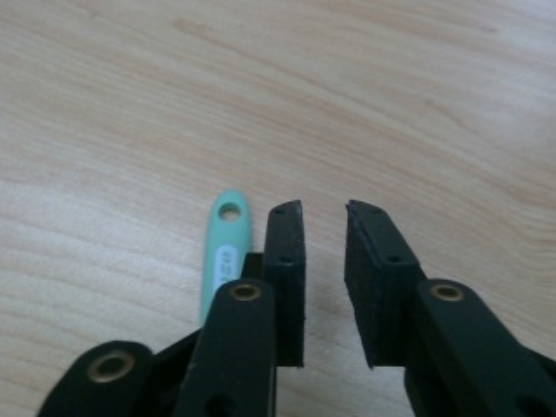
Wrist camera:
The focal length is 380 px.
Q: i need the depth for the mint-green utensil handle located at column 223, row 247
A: 0.125 meters
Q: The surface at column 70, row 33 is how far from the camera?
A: 0.167 meters
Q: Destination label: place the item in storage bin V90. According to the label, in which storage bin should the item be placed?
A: V90
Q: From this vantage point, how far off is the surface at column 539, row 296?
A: 0.130 meters
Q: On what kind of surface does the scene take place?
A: The scene takes place on a light surface with a wood-grain pattern.
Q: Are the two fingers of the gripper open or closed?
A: Open
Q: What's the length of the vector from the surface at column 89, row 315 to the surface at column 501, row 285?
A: 0.140 meters
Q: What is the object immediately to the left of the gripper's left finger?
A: A mint-green handle with a hole
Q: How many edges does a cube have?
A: Twelve edges
